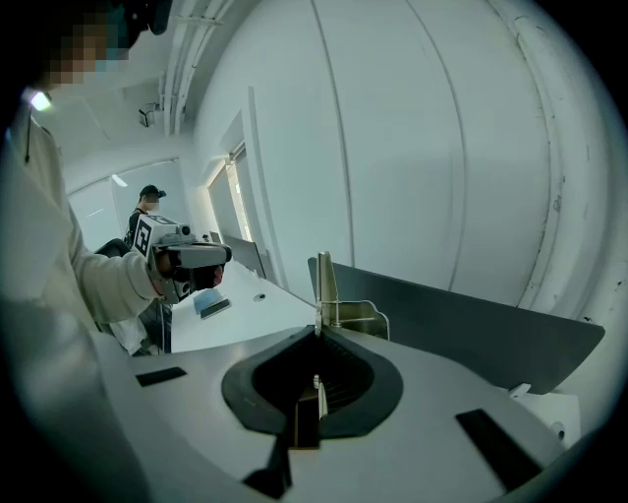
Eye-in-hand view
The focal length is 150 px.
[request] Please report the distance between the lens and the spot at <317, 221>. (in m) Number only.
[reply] 0.548
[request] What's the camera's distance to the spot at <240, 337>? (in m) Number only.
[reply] 0.495
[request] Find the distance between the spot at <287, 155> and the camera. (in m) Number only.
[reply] 0.529
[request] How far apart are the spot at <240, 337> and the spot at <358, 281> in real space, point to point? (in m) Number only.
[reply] 0.494
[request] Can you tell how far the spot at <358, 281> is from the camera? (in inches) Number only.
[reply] 14.1
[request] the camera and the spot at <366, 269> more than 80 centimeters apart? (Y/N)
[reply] N
